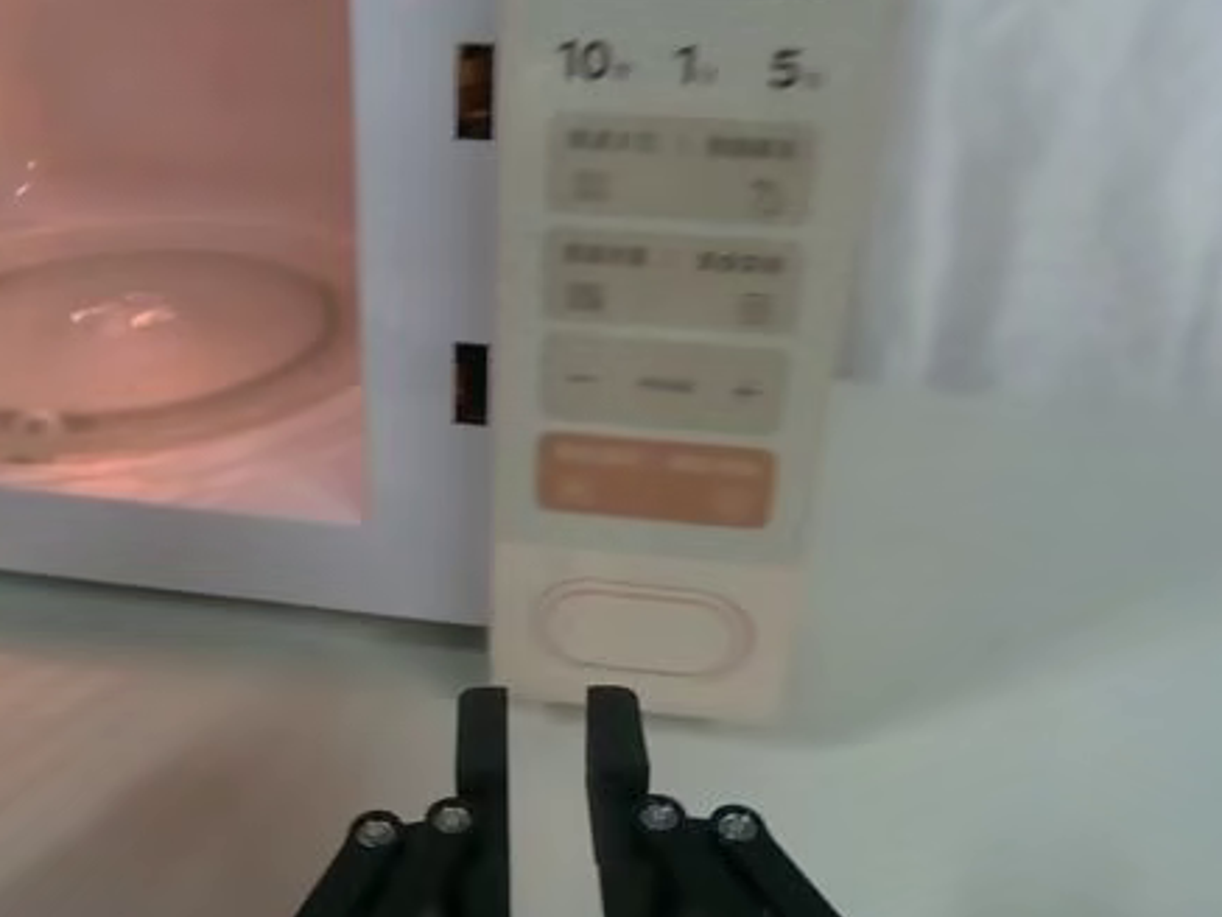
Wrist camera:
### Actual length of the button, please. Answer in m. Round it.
0.06 metres

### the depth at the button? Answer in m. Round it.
0.29 metres

